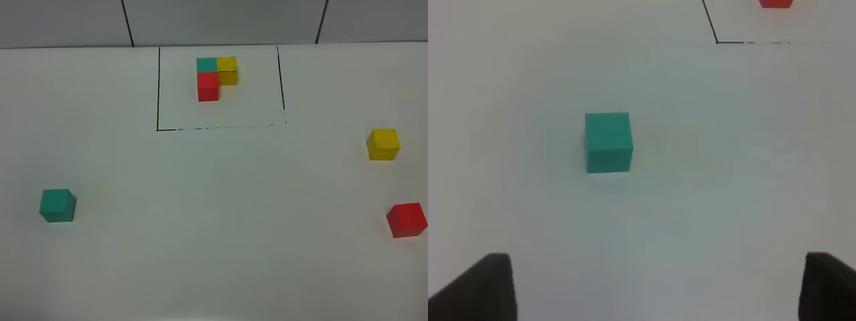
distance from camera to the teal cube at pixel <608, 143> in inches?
13.2 in
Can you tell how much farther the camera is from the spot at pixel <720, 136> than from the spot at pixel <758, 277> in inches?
3.0 in
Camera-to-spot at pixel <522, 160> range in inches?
14.3 in
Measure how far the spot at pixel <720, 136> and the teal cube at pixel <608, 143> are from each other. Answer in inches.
5.4 in
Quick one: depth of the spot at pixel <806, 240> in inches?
13.8 in
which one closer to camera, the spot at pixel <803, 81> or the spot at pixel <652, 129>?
the spot at pixel <652, 129>
